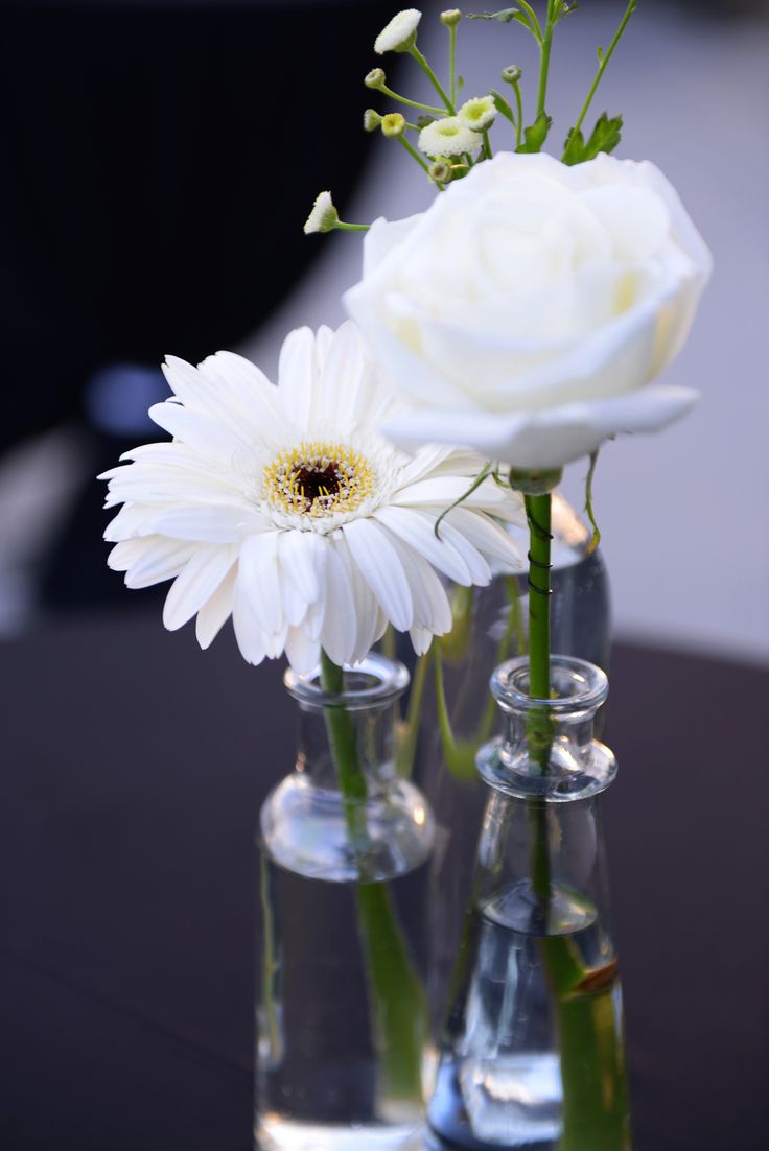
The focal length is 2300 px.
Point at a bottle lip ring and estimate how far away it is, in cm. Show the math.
Pixel: (358, 685)
Edge pixels: (288, 691), (410, 677)
Size in the image = √((410 − 288)² + (691 − 677)²) = 123 px
Physical size ≈ 2.8 cm
Depth = focal length × physical size / size in the image = 2300 × 2.8 / 123 = 52.4 cm
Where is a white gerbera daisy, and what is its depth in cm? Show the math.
Pixel: (301, 508)
Edge pixels: (100, 476), (518, 566)
Size in the image = √((518 − 100)² + (566 − 476)²) = 428 px
Physical size ≈ 8.9 cm
Depth = focal length × physical size / size in the image = 2300 × 8.9 / 428 = 47.8 cm
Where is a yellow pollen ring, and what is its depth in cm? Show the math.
Pixel: (318, 478)
Edge pixels: (263, 483), (373, 476)
Size in the image = √((373 − 263)² + (483 − 476)²) = 110 px
Physical size ≈ 2.4 cm
Depth = focal length × physical size / size in the image = 2300 × 2.4 / 110 = 50.2 cm
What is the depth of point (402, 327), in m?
0.422
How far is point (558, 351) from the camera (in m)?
0.408
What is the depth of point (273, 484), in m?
0.497
